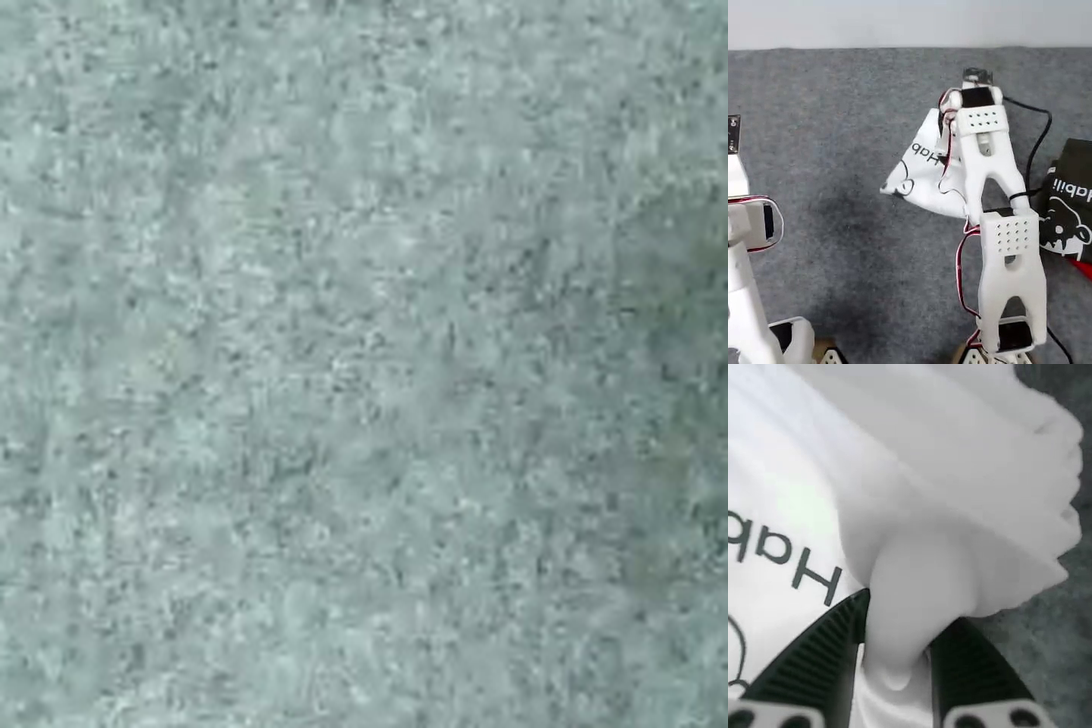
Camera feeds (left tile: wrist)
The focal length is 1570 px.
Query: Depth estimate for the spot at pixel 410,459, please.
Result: Around 243mm
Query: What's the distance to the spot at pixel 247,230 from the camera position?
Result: Around 240mm
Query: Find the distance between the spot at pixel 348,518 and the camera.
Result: Around 243mm
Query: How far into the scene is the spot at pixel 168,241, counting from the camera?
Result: Around 240mm
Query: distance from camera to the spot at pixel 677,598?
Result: Around 244mm
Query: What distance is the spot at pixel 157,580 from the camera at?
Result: Around 242mm
